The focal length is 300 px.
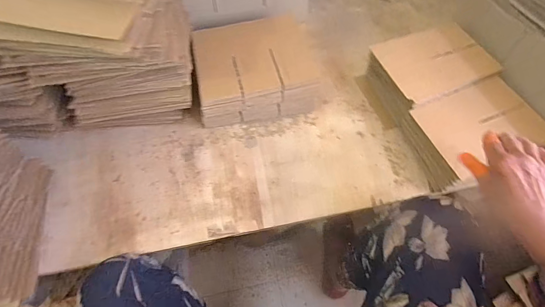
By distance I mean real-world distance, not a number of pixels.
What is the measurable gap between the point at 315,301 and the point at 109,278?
520 millimetres

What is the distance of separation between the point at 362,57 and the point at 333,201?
13.91 inches

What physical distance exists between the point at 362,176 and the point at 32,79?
0.563 metres

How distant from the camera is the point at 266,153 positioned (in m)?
0.593

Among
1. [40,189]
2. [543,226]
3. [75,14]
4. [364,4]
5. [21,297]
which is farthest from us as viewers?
[364,4]

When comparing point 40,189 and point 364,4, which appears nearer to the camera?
point 40,189

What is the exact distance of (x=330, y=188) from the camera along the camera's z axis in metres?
0.542

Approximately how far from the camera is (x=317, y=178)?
55.6cm

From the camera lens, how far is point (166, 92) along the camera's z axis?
0.546 m

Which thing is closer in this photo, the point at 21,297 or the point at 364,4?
the point at 21,297

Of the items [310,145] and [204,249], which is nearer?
[310,145]

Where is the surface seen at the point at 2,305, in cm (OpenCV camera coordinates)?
(-38.7, 21.9, 44.5)

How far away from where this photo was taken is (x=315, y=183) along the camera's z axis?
0.551 m

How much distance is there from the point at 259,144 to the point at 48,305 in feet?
1.538

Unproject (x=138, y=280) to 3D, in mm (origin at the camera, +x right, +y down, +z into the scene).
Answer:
(-200, 190, 456)

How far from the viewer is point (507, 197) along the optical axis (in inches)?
13.93

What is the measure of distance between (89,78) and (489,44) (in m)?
0.721

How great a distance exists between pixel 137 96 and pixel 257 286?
0.553 m

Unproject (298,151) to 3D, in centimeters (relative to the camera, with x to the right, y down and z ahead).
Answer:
(5.3, -0.3, 59.1)

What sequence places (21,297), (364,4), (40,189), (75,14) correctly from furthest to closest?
(364,4), (40,189), (21,297), (75,14)

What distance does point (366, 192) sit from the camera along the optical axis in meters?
0.541

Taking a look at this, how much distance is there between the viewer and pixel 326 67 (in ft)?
2.258

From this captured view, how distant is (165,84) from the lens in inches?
21.08
